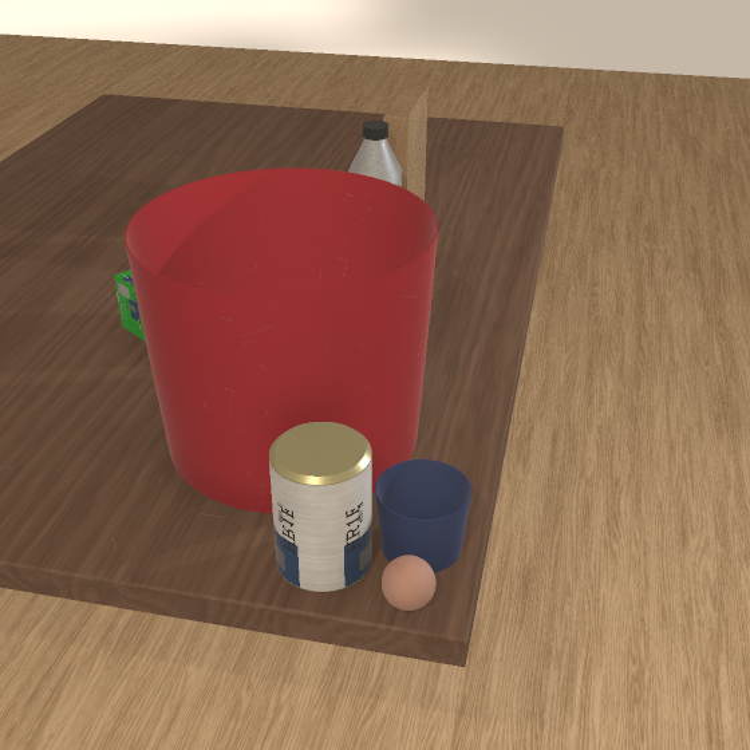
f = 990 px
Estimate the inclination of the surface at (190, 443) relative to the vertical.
~4 deg
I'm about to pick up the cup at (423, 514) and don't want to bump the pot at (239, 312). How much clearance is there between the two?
~3.5 cm
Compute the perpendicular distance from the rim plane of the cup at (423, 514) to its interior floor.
~5.2 cm
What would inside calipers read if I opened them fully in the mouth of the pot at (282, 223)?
~24.8 cm
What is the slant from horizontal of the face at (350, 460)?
~1 deg
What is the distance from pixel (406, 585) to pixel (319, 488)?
~9.6 cm
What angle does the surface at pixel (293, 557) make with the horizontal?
~90 deg
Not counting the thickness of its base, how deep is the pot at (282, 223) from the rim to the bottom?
~20.6 cm
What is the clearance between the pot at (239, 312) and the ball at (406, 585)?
~10.0 cm
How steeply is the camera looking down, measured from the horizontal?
~32 deg
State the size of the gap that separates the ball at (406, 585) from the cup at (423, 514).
~0.9 cm
